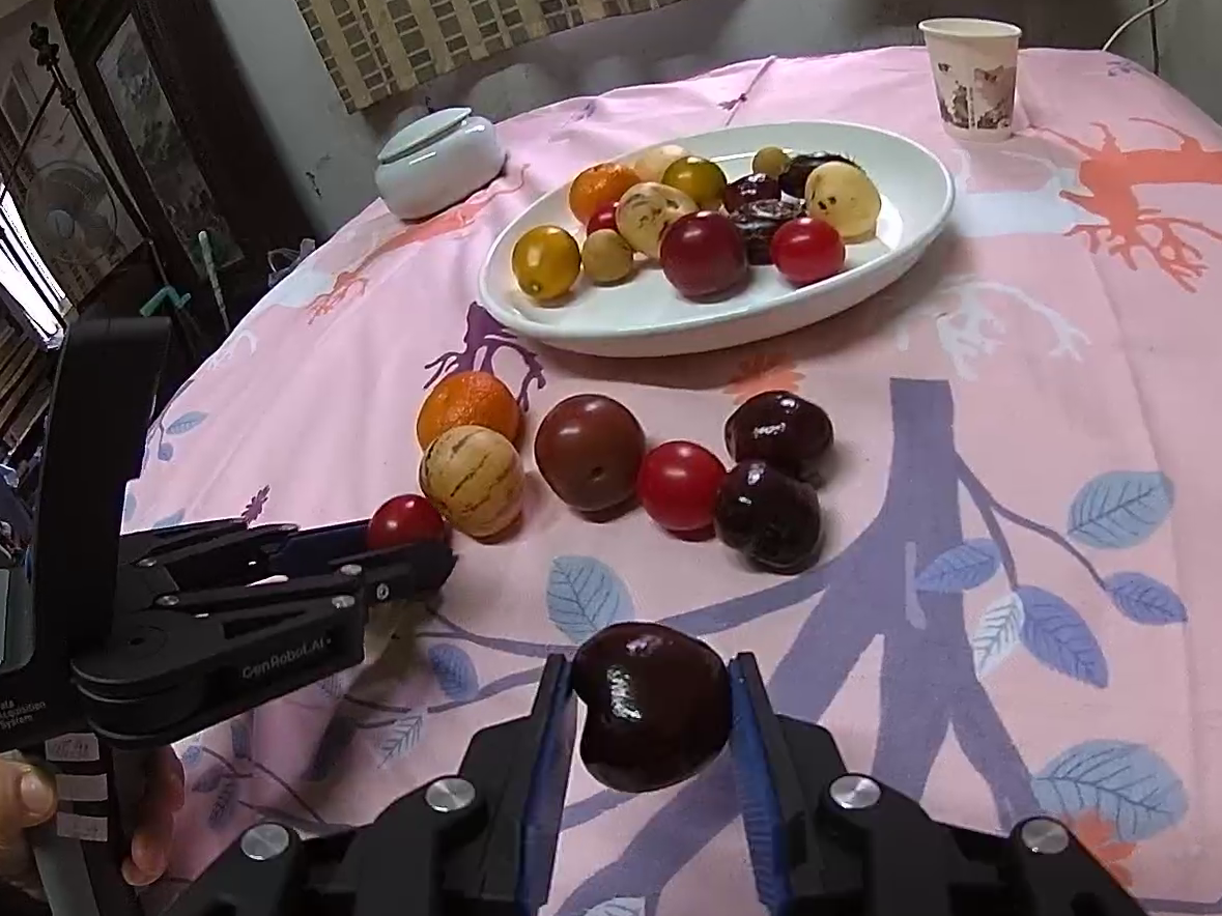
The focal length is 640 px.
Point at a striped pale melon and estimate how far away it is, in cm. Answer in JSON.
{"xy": [470, 468], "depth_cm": 21.5}
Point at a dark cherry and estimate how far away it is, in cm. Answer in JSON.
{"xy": [654, 688], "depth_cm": 10.9}
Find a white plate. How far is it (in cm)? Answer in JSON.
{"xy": [643, 333], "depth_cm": 23.4}
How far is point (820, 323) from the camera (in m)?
0.26
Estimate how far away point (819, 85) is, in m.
0.48
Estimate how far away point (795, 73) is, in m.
0.52
